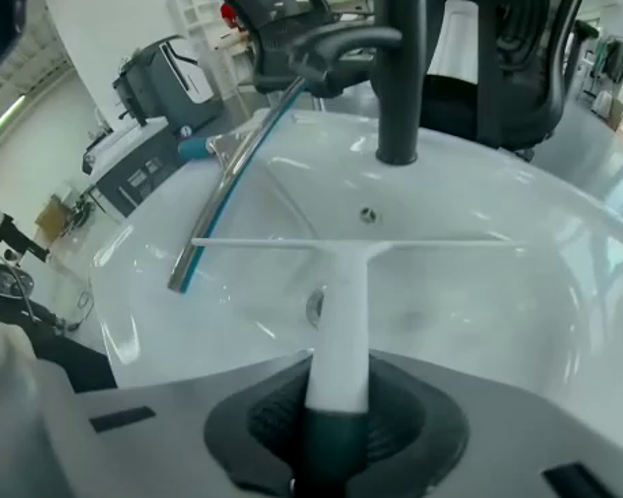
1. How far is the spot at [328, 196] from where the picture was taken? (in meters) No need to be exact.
0.22 m
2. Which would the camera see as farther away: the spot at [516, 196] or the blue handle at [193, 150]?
The blue handle at [193, 150]
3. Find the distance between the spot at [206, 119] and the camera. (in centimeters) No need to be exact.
204 cm
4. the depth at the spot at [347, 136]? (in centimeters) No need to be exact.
24 cm
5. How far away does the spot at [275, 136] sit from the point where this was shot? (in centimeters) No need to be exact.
28 cm
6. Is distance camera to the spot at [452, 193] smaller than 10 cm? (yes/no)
No
